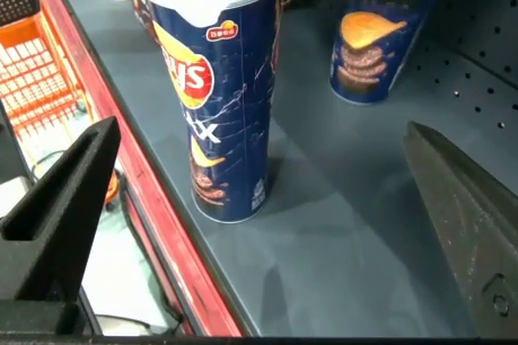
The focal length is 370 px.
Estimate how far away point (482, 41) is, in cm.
31.4
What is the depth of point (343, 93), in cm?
39.4
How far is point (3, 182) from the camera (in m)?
0.467
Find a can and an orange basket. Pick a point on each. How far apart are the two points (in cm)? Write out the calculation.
Can: at (380, 24), depth ≈ 31.4 cm
Orange basket: at (7, 63), depth ≈ 78.4 cm
Difference in the image plane ≈ 61.4 cm
Depth difference = 78.4 - 31.4 = 47.0 cm
Straight-line distance = √(difference in the image plane² + depth difference²) = √(61.4² + 47.0²) = 77.3 cm
